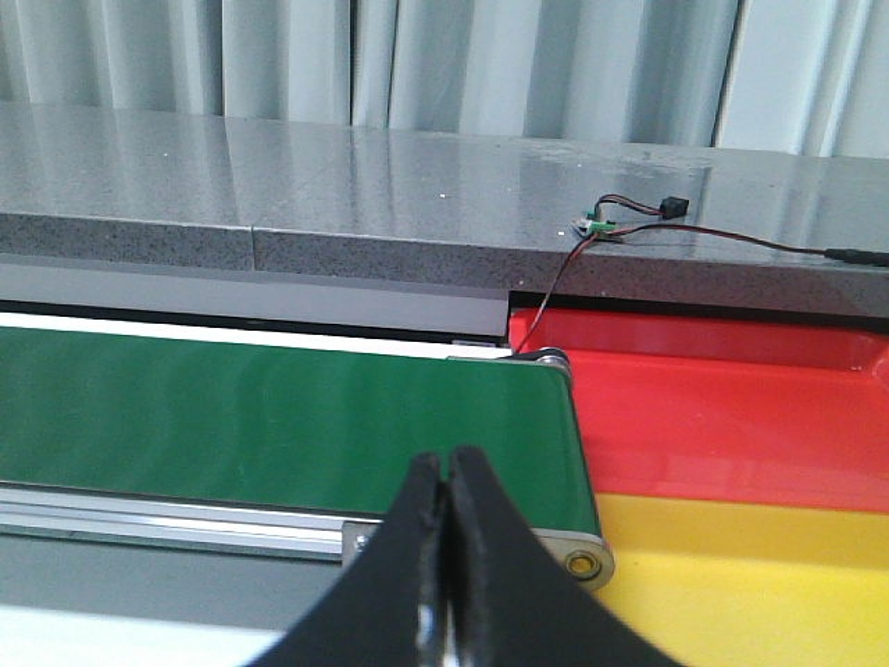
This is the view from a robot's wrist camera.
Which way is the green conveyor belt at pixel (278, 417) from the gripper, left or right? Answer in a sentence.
In the photo, the green conveyor belt at pixel (278, 417) is found to the left of the gripper.
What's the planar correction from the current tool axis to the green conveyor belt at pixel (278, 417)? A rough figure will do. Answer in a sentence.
In the gripper's frame, pointing the fingers straight at the green conveyor belt at pixel (278, 417) calls for a shift of 0.09 m left and 0.11 m down.
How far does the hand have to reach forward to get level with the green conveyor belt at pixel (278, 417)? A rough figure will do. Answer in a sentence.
Along where the gripper points, the separation between its tips and the green conveyor belt at pixel (278, 417) is 0.22 m.
